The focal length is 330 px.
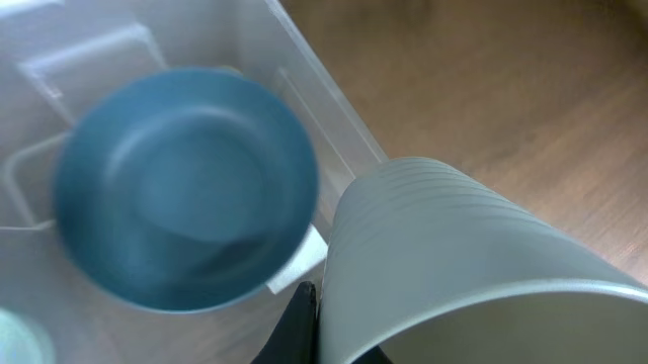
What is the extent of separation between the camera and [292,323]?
0.069 m

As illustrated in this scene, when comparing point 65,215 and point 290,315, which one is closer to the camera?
point 290,315

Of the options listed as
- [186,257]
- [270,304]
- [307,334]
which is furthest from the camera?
[270,304]

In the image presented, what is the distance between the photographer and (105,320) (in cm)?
28.5

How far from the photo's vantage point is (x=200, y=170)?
0.320 metres

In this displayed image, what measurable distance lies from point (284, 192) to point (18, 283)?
24.0cm

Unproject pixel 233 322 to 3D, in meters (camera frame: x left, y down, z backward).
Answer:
(0.086, 0.130, -0.305)

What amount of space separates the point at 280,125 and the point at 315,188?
0.235 ft

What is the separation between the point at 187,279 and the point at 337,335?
0.827 feet

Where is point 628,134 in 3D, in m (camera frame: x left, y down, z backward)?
(-0.447, -0.071, -0.480)

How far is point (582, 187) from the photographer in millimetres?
435

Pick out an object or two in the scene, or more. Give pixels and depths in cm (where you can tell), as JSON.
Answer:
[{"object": "blue bowl", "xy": [183, 187], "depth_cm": 31.3}, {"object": "grey cup", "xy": [456, 264]}]

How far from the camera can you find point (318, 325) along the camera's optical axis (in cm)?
7.6

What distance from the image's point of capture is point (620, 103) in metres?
0.496

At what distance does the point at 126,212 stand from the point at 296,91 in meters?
0.187

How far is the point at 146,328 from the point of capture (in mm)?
289

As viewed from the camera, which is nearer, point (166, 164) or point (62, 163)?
point (62, 163)

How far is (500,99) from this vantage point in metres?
0.449
